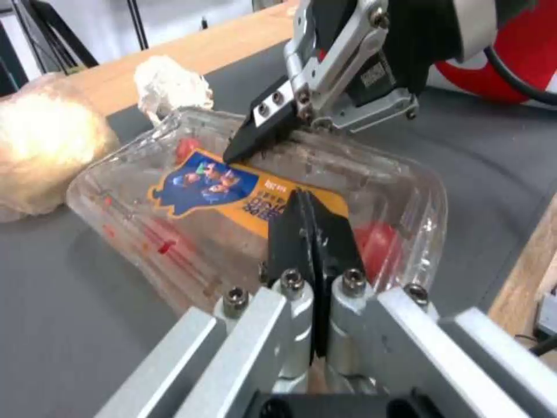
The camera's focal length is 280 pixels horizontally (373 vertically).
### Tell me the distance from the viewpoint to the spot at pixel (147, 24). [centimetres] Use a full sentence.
Judging by eye, the spot at pixel (147, 24) is 255.1 cm from the camera.

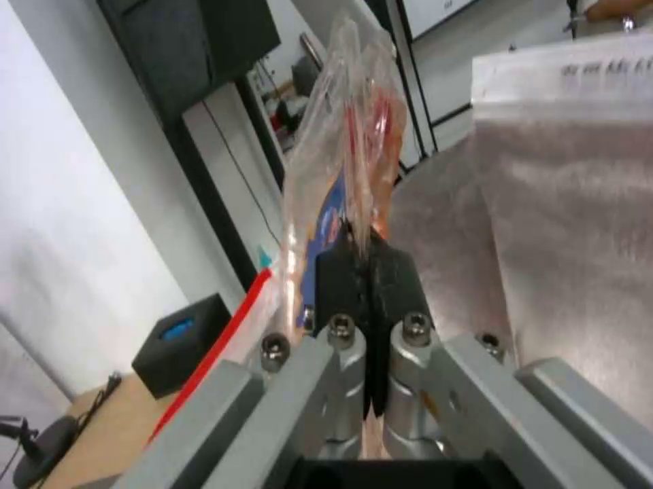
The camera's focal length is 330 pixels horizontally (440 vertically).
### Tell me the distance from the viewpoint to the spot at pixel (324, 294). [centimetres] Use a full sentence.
Judging by eye, the spot at pixel (324, 294) is 10.7 cm from the camera.

